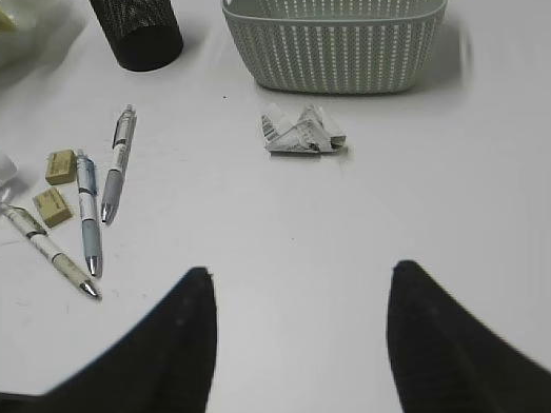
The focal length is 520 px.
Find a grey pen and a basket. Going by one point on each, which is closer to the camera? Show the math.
Grey pen: at (123, 133), depth ≈ 50.1 cm
Basket: at (318, 25), depth ≈ 44.1 cm
Comparison: 44.1 < 50.1
Answer: basket
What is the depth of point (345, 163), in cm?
45.5
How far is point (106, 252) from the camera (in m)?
0.42
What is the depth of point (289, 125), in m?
0.49
